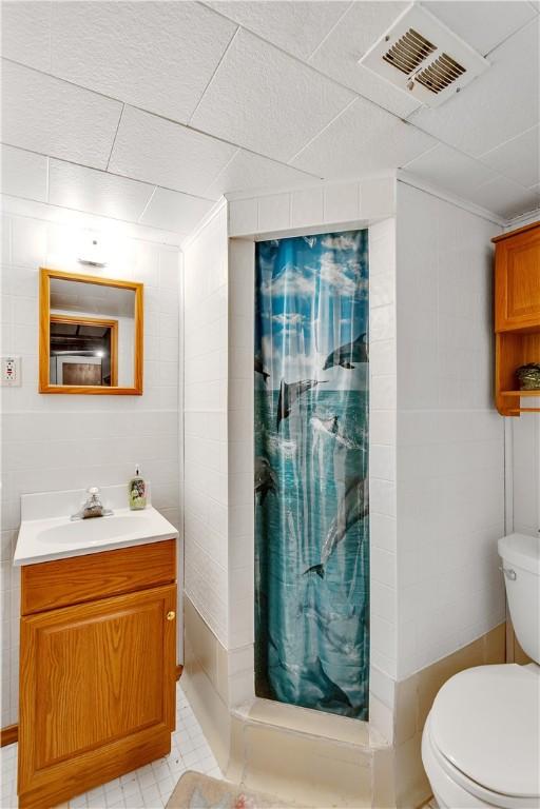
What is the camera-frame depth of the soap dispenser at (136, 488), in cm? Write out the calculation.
Edges: (136, 465), (139, 510)
Physical span across the line of sight ≈ 22.1 cm
Span in the image = √((139 − 136)² + (510 − 465)²) = 45 px
Focal length ≈ 410 px
Depth = focal length × physical span ÷ span in the image = 410 × 22.1 ÷ 45 = 201.4 cm
